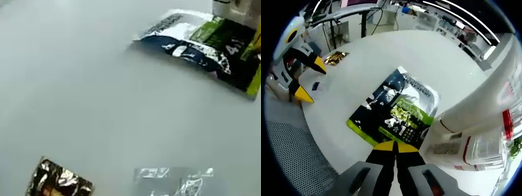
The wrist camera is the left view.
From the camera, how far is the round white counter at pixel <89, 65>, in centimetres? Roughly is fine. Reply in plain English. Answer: The round white counter at pixel <89, 65> sits 23 centimetres from the camera.
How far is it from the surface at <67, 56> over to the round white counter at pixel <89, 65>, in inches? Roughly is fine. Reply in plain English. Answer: Measured point to point, the surface at <67, 56> and the round white counter at pixel <89, 65> are 2 inches apart.
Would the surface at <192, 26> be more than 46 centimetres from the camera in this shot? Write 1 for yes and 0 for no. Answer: 0
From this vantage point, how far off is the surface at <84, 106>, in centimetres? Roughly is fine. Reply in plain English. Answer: In this image, the depth of the surface at <84, 106> is roughly 19 centimetres.
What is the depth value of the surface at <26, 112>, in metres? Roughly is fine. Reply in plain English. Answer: The z-distance from the camera to the surface at <26, 112> is 0.21 metres.
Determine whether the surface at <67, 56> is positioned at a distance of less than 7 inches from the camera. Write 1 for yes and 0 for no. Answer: 0
